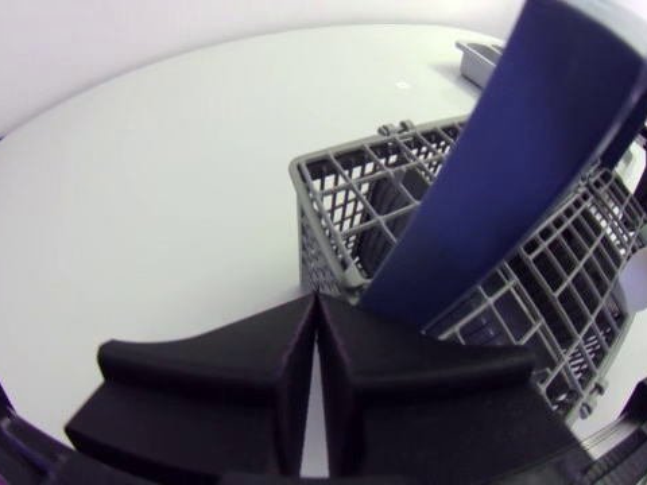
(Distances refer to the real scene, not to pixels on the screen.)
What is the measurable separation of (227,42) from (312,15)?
0.588ft

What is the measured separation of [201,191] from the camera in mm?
259

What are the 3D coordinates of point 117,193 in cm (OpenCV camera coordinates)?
(-20.5, -4.6, 25.2)

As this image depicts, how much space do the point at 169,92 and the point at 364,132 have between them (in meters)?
0.277

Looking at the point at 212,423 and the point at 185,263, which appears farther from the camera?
the point at 185,263

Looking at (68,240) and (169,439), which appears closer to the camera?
(169,439)

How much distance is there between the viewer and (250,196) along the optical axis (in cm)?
26.1

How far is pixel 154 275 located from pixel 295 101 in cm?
25.8

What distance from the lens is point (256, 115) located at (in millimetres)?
324

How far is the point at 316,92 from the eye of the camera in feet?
1.173

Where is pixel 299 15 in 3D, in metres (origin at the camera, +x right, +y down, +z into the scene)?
(-0.044, -0.440, 0.474)

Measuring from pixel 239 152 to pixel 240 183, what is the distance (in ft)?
0.141

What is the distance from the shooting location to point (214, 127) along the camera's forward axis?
0.309 m

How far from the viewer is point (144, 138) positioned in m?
0.297

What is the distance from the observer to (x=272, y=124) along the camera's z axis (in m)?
0.316

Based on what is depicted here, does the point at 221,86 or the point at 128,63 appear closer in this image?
the point at 221,86

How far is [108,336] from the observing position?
182 millimetres
